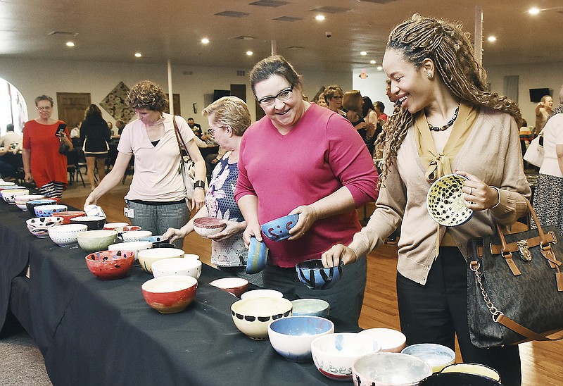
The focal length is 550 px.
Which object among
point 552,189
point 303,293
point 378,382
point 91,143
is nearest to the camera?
point 378,382

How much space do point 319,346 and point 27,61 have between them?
15313 millimetres

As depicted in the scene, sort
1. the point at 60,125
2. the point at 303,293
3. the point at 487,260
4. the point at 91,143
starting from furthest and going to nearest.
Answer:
the point at 91,143
the point at 60,125
the point at 303,293
the point at 487,260

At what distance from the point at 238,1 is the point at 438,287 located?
665 cm

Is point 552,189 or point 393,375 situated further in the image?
point 552,189

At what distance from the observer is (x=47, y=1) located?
714 centimetres

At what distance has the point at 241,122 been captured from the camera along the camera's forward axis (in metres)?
2.39

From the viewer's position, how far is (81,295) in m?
1.78

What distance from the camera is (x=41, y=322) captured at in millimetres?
2137

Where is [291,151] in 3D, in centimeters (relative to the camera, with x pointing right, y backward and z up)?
(3, -183, 14)

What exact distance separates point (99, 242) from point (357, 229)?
97 centimetres

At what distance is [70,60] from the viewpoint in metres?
14.9

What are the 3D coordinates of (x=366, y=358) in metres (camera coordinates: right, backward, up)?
(0.16, -1.01, -0.30)

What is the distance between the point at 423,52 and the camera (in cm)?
135

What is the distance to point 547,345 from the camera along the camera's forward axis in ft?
9.75

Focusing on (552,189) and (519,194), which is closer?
(519,194)

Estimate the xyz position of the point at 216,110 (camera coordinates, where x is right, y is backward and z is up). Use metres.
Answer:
(-0.28, -2.41, 0.36)

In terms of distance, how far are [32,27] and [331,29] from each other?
5179 mm

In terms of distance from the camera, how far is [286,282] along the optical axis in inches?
75.3

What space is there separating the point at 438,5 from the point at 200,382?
7.88 meters

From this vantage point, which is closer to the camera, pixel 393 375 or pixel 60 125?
pixel 393 375

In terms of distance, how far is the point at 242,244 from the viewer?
7.68 ft

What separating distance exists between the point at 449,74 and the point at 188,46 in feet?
37.4
